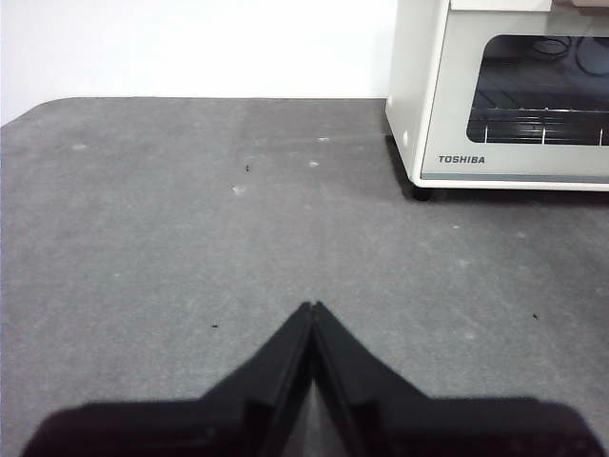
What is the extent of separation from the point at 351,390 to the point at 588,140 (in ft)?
1.27

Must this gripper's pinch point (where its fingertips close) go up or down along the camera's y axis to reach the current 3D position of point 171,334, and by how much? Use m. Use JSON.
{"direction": "down", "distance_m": 0.038}

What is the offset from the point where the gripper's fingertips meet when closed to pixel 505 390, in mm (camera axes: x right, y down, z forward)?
(108, 62, 122)

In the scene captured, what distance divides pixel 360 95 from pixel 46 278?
529 mm

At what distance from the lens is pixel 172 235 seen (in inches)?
14.48

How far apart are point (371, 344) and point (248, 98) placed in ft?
1.70

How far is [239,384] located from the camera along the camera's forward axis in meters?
0.08

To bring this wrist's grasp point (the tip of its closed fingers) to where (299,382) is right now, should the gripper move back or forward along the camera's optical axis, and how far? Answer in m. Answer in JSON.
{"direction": "back", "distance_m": 0.026}

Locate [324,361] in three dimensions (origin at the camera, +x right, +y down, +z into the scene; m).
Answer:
(0.003, 0.030, 0.097)

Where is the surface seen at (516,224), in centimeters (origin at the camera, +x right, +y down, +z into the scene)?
(18.4, -0.4, 39.1)

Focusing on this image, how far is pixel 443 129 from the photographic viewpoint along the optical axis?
1.210ft

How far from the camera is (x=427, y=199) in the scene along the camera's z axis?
42.4cm

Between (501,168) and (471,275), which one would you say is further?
(501,168)

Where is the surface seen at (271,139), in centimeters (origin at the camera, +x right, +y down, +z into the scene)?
(-5.1, -11.4, 54.8)

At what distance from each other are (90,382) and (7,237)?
7.54 inches

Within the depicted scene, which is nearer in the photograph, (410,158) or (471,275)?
(471,275)

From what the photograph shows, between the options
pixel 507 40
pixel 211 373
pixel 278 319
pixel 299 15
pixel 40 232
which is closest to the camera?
pixel 211 373

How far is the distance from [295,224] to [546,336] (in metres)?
0.21

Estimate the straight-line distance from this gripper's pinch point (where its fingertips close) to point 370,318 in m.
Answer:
0.17

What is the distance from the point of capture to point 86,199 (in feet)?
1.36

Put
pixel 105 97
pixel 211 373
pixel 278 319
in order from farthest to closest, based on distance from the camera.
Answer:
pixel 105 97, pixel 278 319, pixel 211 373

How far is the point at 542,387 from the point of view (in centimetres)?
24.7

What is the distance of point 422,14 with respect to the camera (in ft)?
1.21

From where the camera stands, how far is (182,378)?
0.816ft

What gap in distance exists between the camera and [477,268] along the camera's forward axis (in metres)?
0.34

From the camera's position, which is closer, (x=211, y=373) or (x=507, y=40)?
(x=211, y=373)

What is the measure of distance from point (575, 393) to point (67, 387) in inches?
11.21
